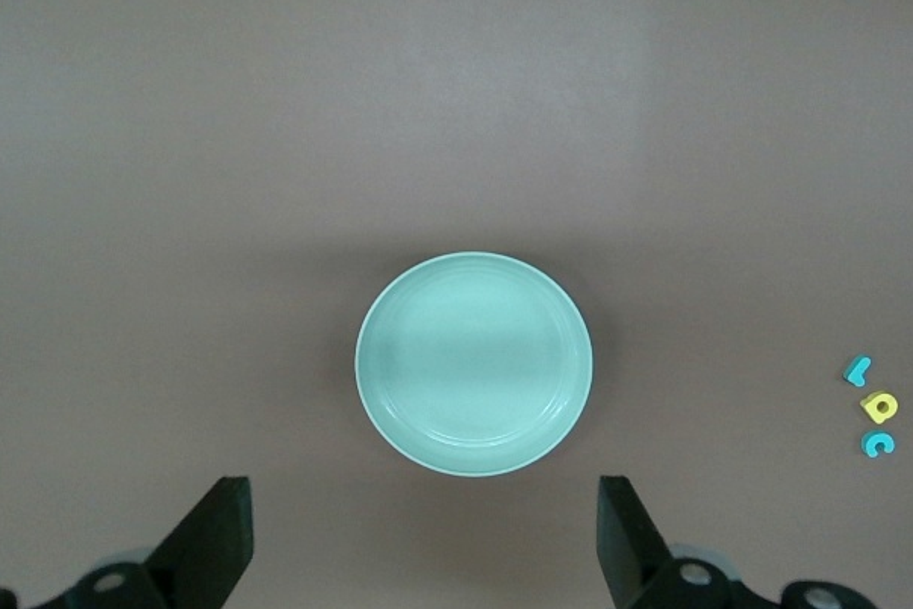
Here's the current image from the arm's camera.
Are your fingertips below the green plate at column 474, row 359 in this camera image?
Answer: yes
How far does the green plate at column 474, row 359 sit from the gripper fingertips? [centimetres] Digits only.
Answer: 34.6
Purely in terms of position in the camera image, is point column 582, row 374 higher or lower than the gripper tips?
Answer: higher
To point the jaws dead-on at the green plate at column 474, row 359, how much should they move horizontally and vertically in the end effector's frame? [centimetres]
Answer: right 1.9, down 4.8
